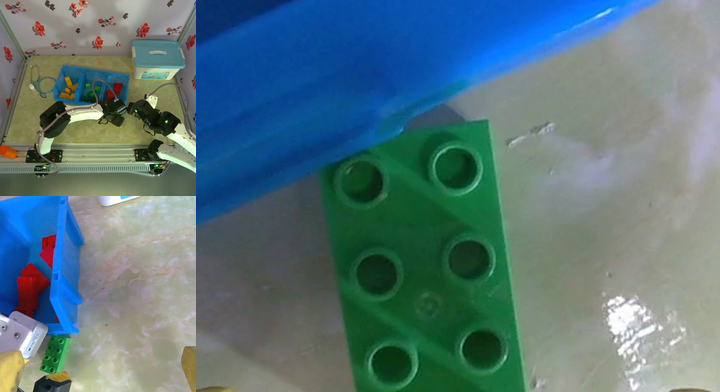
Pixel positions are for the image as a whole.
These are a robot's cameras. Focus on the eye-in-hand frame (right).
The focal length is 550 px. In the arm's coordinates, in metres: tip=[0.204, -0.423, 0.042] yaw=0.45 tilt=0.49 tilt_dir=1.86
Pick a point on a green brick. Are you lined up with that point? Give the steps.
Green brick: at (428, 301)
Where the gripper would land: (448, 375)
Gap right in the image ≈ -0.003 m
Gap up in the image ≈ 0.014 m
Image right, in the arm's axes = (cos(yaw), sin(yaw)) = (cos(0.45), sin(0.45)) = (0.900, 0.435)
Image up, in the arm's axes = (-sin(yaw), cos(yaw)) = (-0.435, 0.900)
Move = gap right × image right + gap up × image up = -0.003 × (0.900, 0.435) + 0.014 × (-0.435, 0.900) = (-0.009, 0.011) m
Goal = tip + move = (0.204, -0.423) + (-0.009, 0.011) = (0.195, -0.412) m
Distance to move = √((-0.009)² + 0.011²) = 0.014 m
Lined up (within 0.02 m)? 0.014 < 0.02, so yes
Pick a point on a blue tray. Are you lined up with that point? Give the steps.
Blue tray: at (346, 84)
Where the gripper would land: (448, 375)
Gap right in the image ≈ -0.015 m
Gap up in the image ≈ 0.045 m
Image right, in the arm's axes = (cos(yaw), sin(yaw)) = (cos(0.45), sin(0.45)) = (0.900, 0.435)
Image up, in the arm's axes = (-sin(yaw), cos(yaw)) = (-0.435, 0.900)
Move = gap right × image right + gap up × image up = -0.015 × (0.900, 0.435) + 0.045 × (-0.435, 0.900) = (-0.033, 0.034) m
Goal = tip + move = (0.204, -0.423) + (-0.033, 0.034) = (0.171, -0.389) m
Distance to move = √((-0.033)² + 0.034²) = 0.047 m
Lined up (within 0.02 m)? 0.047 ≥ 0.02, so no
